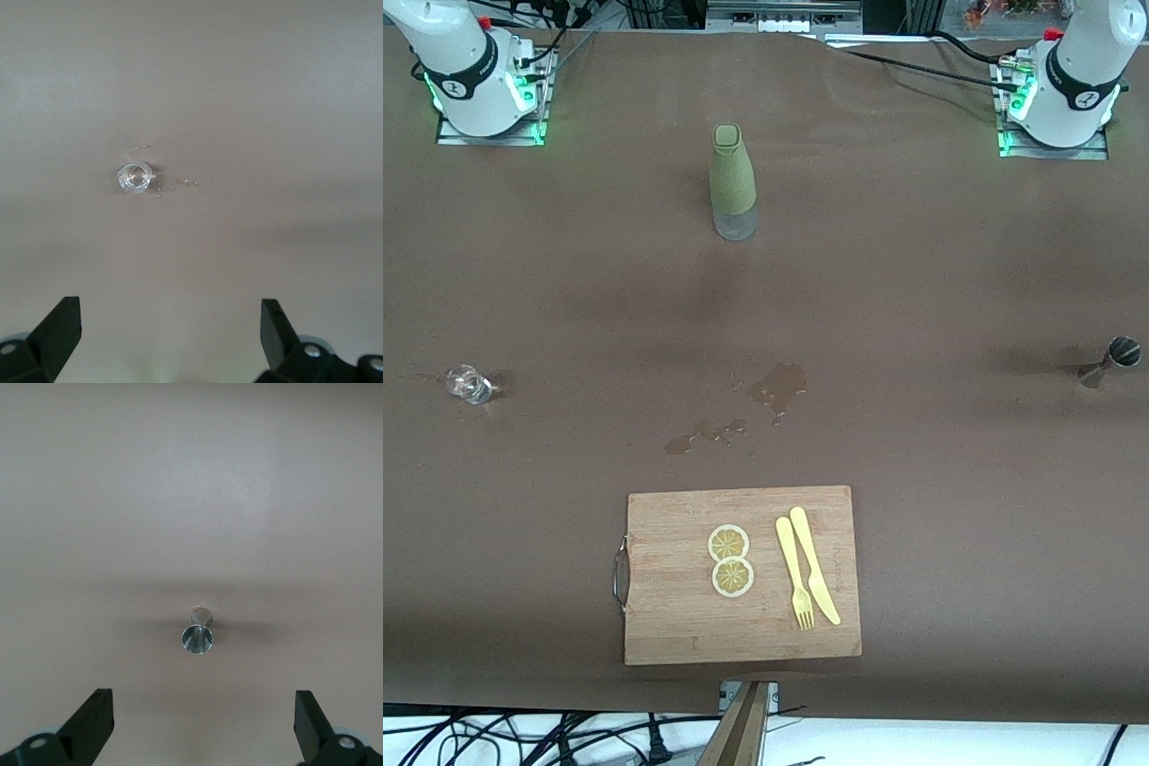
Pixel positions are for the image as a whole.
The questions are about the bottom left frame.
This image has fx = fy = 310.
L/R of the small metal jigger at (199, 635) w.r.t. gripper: Left.
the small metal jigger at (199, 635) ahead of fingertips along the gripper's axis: 31.3 centimetres.
